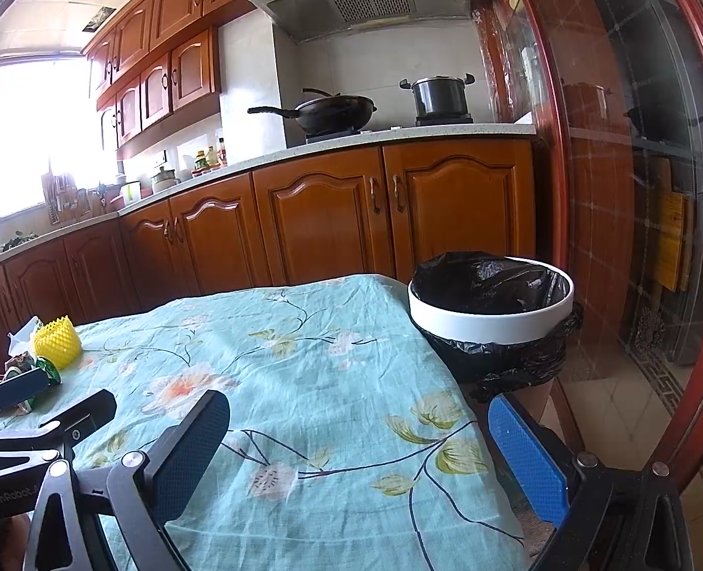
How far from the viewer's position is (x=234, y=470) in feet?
0.538

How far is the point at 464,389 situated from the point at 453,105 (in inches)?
40.96

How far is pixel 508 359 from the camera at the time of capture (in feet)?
0.841

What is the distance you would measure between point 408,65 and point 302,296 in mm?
1330

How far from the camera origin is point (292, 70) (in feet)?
4.051

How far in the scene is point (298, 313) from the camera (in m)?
0.413

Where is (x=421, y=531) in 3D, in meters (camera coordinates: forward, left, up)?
(0.114, -0.034, -0.119)

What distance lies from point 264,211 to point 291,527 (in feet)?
3.366

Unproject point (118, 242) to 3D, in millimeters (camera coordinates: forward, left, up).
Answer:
(1271, 1208, 244)

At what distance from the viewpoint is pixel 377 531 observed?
0.389ft

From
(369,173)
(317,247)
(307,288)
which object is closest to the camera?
(307,288)

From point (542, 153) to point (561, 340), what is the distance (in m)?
0.801

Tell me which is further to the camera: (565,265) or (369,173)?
(369,173)

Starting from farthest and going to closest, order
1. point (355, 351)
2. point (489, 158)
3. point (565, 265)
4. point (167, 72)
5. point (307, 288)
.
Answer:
point (167, 72) > point (489, 158) > point (565, 265) > point (307, 288) > point (355, 351)

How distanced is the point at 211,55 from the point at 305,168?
3.161ft

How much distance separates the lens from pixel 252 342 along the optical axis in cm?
35.0

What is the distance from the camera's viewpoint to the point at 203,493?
0.474 ft

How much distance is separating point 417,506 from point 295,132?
141.5 cm

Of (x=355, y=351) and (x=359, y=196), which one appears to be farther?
(x=359, y=196)

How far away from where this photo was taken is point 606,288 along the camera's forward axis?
1.563 feet

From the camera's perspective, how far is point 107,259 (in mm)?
1211

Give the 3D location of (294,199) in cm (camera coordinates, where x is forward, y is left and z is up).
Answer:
(99.0, 18.7, 28.4)

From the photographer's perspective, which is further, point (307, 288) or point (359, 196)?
point (359, 196)
